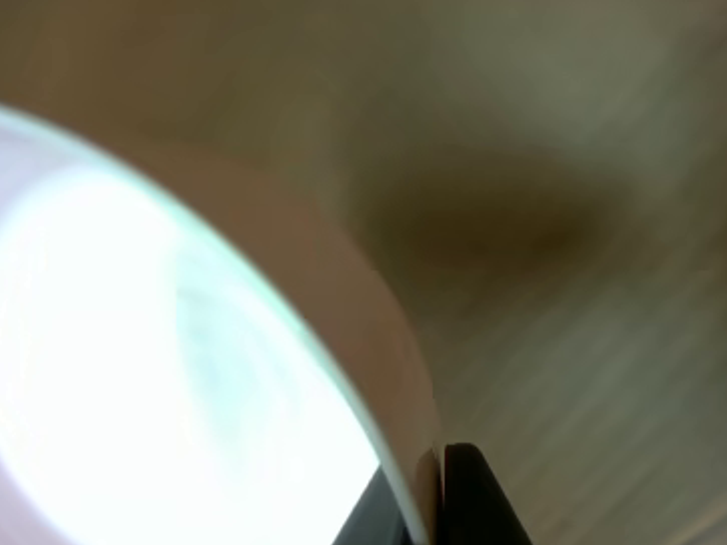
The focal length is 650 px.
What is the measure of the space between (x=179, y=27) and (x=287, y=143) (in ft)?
0.24

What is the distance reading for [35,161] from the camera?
0.12m

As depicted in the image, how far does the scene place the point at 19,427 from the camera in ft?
0.43

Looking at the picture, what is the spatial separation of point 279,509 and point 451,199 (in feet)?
0.48

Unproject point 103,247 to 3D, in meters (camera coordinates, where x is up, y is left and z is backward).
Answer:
(0.005, 0.048, -0.125)

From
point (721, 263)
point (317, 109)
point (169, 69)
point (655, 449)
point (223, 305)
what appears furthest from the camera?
point (169, 69)

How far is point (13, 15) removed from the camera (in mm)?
324

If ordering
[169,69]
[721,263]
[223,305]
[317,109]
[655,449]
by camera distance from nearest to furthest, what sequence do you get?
1. [223,305]
2. [721,263]
3. [655,449]
4. [317,109]
5. [169,69]

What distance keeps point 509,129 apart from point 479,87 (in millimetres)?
19

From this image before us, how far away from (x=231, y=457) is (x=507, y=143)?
0.15 metres

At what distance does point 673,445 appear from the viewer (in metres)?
0.23

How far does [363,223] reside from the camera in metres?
0.27

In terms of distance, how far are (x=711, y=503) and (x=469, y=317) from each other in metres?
0.11

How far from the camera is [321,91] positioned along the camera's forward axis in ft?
0.86

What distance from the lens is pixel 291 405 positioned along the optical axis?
12.6 centimetres

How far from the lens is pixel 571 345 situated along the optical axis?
23.8cm

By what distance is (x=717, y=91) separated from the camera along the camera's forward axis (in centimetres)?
20.1

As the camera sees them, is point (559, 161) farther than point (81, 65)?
No

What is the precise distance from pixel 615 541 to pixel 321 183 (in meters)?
0.18

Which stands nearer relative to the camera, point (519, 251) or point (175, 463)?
point (175, 463)

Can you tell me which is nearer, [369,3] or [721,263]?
[721,263]

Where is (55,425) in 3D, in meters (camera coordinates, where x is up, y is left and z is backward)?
(-0.029, 0.059, -0.133)

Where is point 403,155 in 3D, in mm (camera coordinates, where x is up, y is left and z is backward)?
(46, -16, -253)
